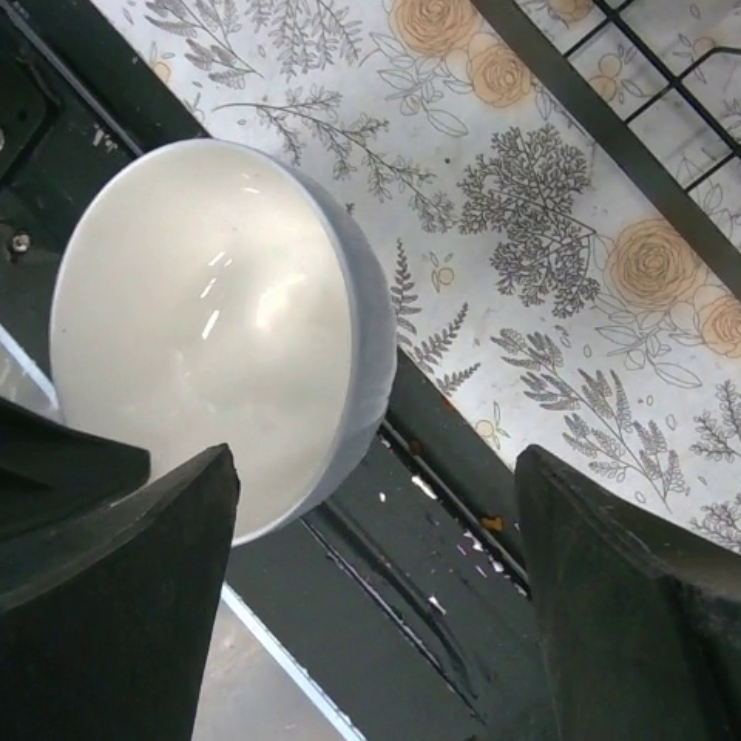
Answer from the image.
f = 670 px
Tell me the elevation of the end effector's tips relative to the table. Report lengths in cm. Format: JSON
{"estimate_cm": 16.8}
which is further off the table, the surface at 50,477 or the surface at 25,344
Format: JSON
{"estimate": "surface at 50,477"}
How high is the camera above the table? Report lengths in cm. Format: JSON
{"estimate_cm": 30.9}
